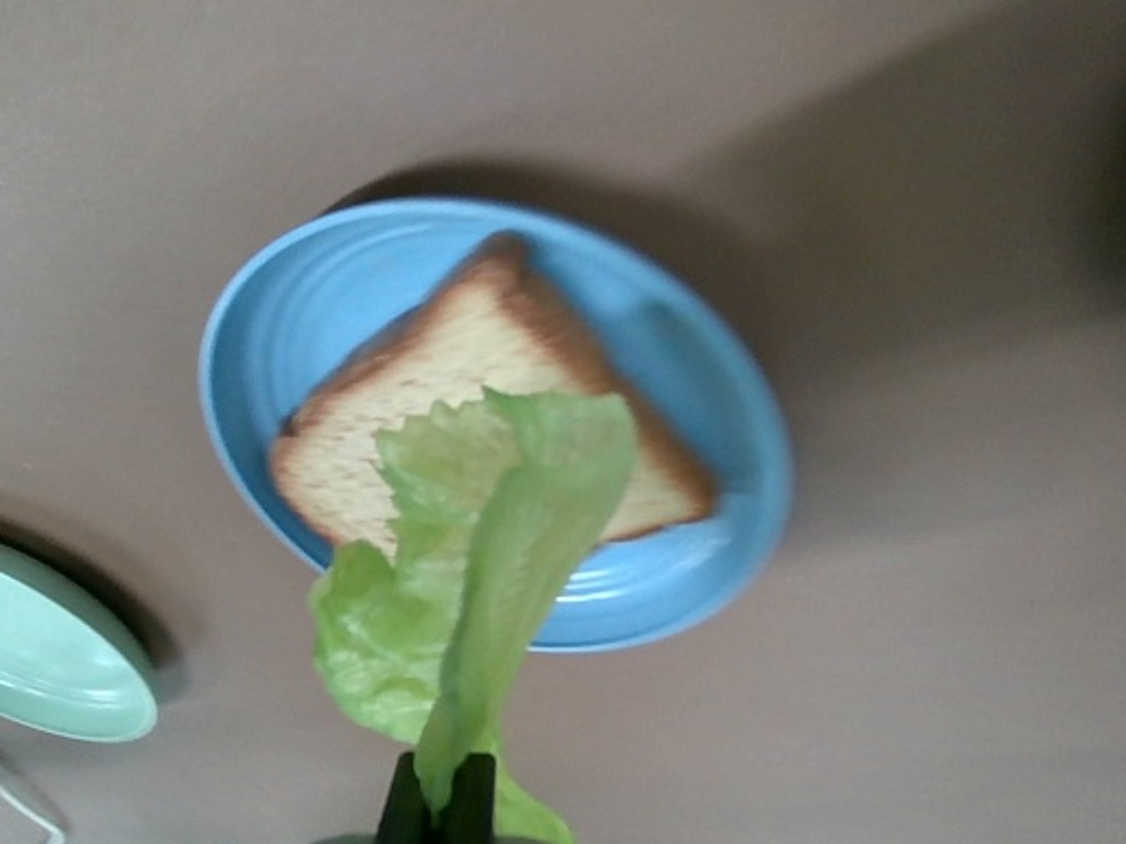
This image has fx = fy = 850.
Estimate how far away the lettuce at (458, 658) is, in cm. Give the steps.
Actual span ≈ 7.5 cm
Opposite edges: (443, 808), (486, 393)
Span in pixels = √((486 - 443)² + (808 - 393)²) = 417 px
Distance from the camera = focal length × actual span / span in pixels = 850 × 7.5 / 417 = 15.3 cm
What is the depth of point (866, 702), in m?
0.369
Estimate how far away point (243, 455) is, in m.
0.312
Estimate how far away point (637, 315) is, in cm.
23.5
